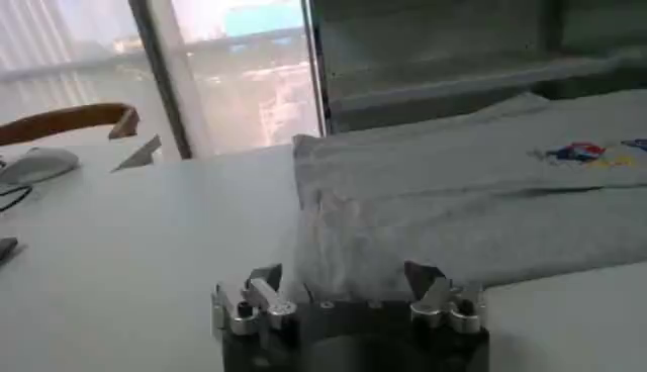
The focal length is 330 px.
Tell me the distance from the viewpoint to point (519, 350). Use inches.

About 6.5in from the camera.

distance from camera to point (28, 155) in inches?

Somewhere near 20.7in.

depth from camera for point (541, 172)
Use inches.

Maybe 12.7in.

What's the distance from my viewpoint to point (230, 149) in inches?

I'd estimate 65.9in.

